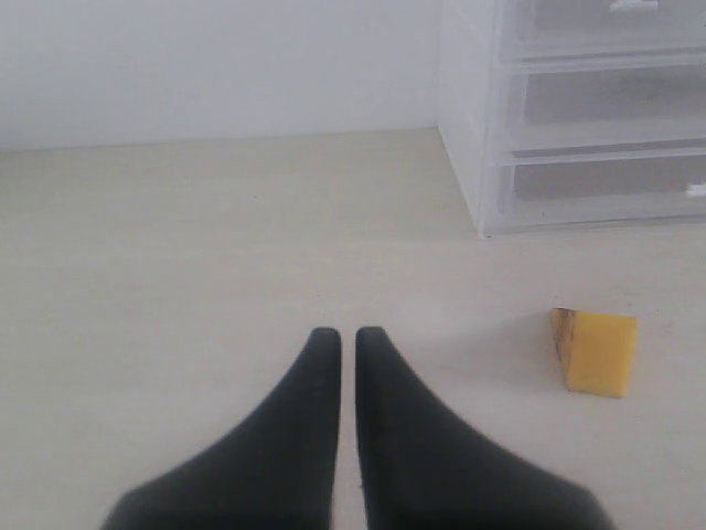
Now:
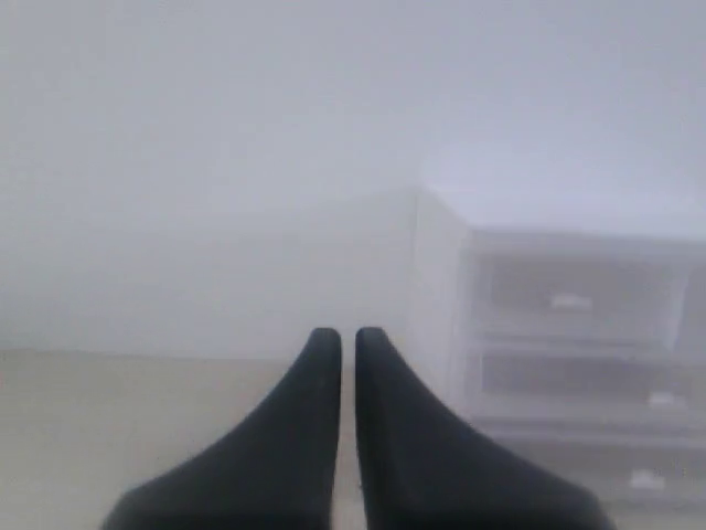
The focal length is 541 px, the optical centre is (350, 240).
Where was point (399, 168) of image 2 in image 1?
out of view
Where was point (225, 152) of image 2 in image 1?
out of view
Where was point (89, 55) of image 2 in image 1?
out of view
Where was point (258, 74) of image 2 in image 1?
out of view
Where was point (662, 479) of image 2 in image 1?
out of view
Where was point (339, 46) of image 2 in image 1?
out of view
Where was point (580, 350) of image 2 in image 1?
[640, 62]
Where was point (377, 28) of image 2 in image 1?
out of view
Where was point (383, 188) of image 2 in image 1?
out of view
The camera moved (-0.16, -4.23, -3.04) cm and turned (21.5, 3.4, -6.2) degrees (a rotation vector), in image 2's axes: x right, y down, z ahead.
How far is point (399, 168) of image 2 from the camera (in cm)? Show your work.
Same point in image 1: out of view, so can't triangulate
Depth ≈ 64.8 cm
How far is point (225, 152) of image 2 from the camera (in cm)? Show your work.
Same point in image 1: out of view, so can't triangulate
Depth ≈ 64.0 cm
